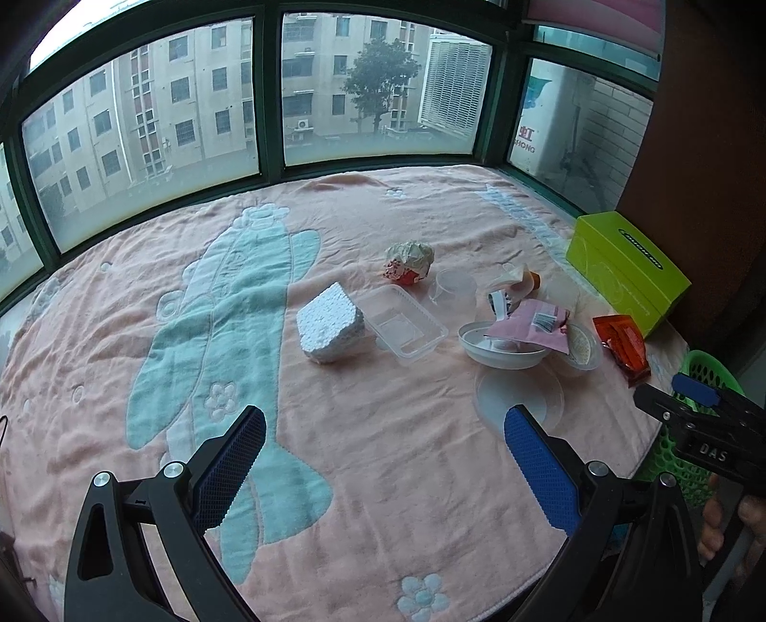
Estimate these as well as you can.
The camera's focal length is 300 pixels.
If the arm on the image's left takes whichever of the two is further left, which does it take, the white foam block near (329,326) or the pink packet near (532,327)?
the white foam block
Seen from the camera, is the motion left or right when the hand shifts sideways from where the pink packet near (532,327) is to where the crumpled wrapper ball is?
left
